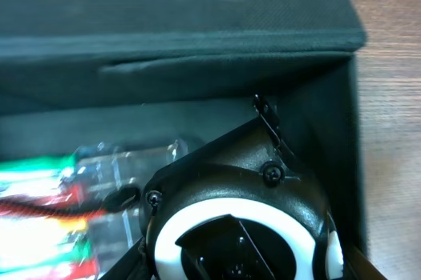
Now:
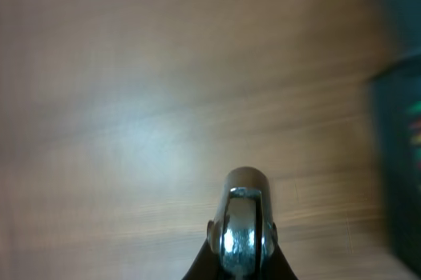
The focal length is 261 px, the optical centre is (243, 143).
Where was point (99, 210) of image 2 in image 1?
out of view
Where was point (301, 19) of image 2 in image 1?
out of view
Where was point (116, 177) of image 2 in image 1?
out of view
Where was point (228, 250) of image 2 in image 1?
moved
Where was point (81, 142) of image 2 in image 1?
out of view
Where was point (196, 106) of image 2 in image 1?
out of view
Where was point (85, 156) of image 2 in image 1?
out of view
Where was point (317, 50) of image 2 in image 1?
out of view
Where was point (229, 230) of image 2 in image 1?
moved
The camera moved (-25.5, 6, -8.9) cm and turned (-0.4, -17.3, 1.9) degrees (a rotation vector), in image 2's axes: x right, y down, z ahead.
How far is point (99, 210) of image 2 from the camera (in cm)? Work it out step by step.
Same point in image 1: out of view, so can't triangulate
Depth ≈ 29.5 cm
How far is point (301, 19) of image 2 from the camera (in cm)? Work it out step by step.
Same point in image 1: out of view, so can't triangulate
Depth ≈ 26.6 cm
